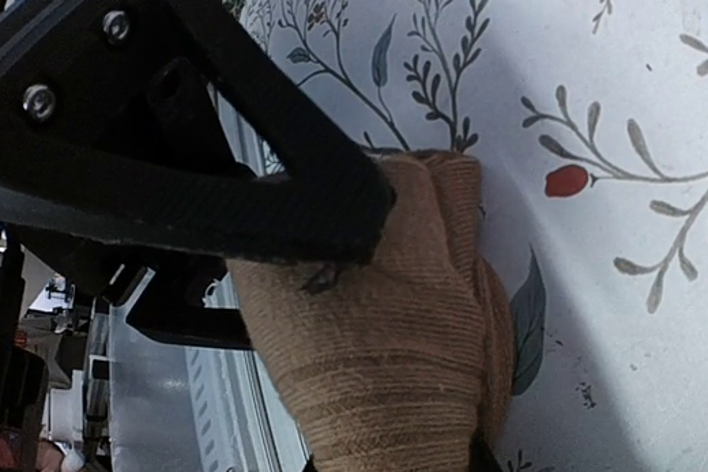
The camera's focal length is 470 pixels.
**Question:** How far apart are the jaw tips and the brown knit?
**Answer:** 3.4 cm

